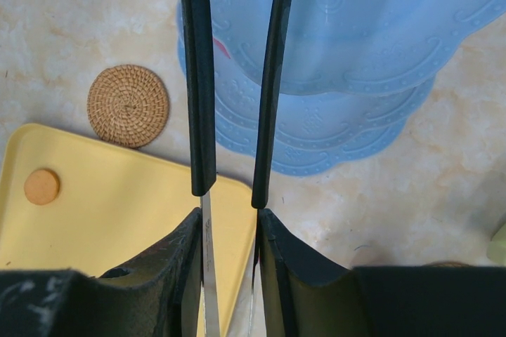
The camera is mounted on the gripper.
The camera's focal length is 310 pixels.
Because of the orange cookie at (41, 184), which side of the frame is the risky lane, right or left?
Answer:
left
Which direction, left or right, in the camera's frame, would you tell someone to slide the gripper so it sits level with the orange cookie side to side?
Answer:
left
